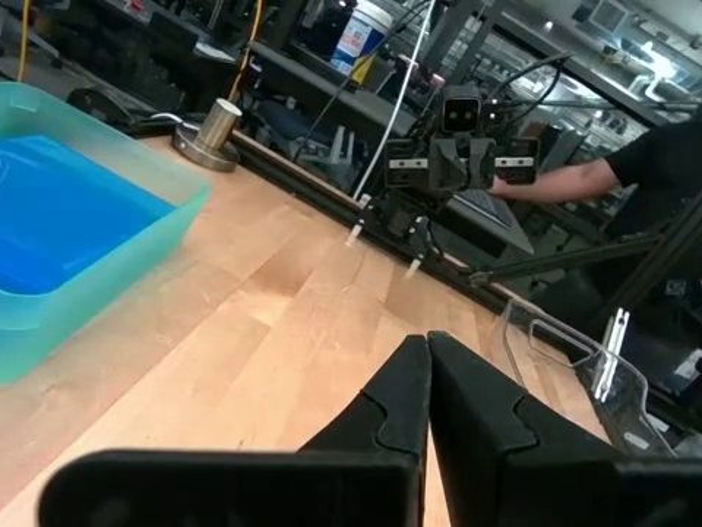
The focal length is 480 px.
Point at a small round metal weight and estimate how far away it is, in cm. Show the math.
Pixel: (208, 132)
Edges: (174, 130), (229, 135)
Apparent size = sqrt((229 - 174)^2 + (135 - 130)^2) = 55 px
Actual size ≈ 7.8 cm
Depth = focal length * actual size / apparent size = 480 * 7.8 / 55 = 68.1 cm
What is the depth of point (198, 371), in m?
0.330
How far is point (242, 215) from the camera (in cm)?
59.3
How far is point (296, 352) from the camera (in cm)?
40.9
